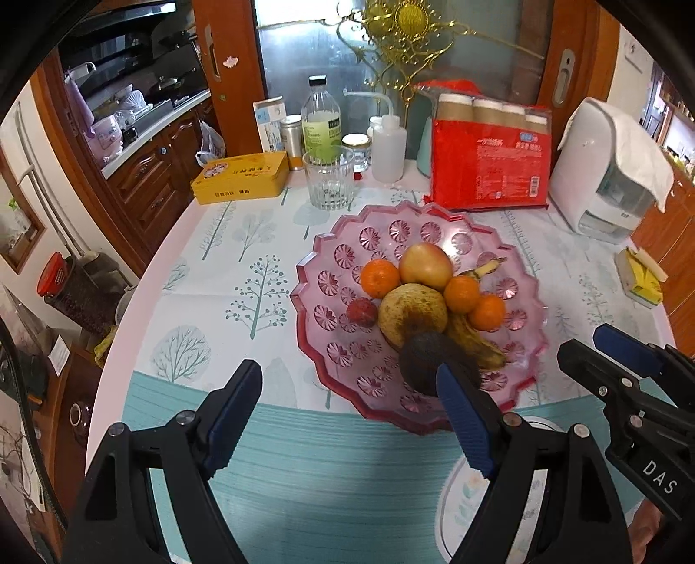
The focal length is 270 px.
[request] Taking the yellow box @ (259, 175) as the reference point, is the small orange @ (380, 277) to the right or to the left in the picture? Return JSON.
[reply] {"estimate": "right"}
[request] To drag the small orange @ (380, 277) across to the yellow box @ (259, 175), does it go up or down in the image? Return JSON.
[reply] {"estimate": "up"}
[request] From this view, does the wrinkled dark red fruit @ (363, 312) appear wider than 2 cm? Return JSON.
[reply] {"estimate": true}
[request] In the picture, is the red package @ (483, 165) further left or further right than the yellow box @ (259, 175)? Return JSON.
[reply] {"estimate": "right"}
